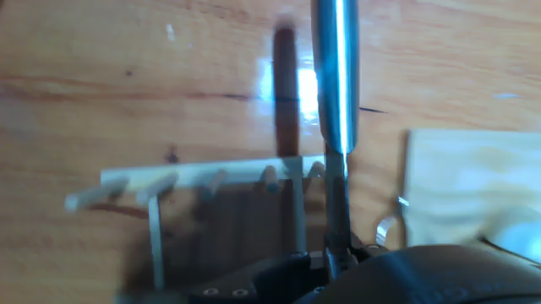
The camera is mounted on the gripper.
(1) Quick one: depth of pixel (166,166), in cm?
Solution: 40.7 cm
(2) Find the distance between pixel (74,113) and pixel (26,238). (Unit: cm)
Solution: 14.4 cm
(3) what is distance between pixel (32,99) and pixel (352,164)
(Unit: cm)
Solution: 34.5 cm
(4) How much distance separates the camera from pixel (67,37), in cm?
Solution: 40.1 cm
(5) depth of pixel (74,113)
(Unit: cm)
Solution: 40.5 cm
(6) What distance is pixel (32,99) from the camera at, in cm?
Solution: 40.2 cm
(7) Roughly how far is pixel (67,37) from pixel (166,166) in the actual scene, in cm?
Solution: 16.9 cm
